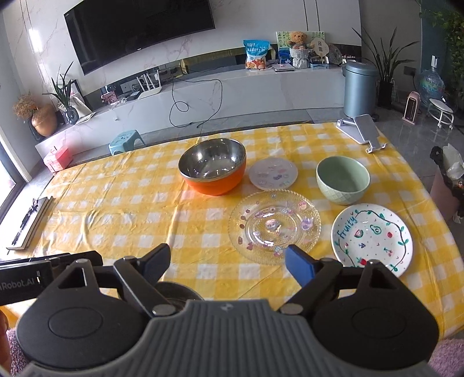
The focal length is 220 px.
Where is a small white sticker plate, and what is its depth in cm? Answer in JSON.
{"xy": [273, 173], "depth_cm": 43.4}
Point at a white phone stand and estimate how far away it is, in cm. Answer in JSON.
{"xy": [362, 129], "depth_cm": 43.2}
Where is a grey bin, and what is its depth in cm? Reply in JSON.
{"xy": [361, 87], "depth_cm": 111.4}
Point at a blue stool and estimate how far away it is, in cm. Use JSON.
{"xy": [126, 141], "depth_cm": 133.4}
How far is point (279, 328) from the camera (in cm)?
4.7
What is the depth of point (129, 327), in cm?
4.6
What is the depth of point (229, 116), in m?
1.576
